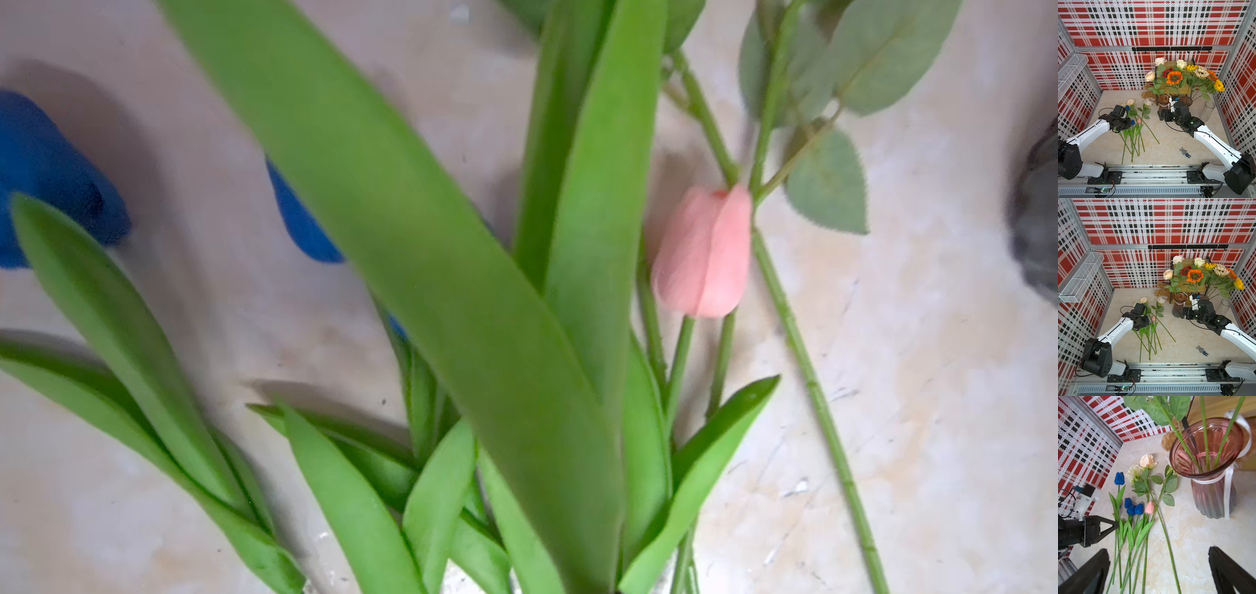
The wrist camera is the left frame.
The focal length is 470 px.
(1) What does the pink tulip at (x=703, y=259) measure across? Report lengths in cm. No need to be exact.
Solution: 3 cm.
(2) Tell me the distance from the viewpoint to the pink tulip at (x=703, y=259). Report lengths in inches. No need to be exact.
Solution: 6 in.
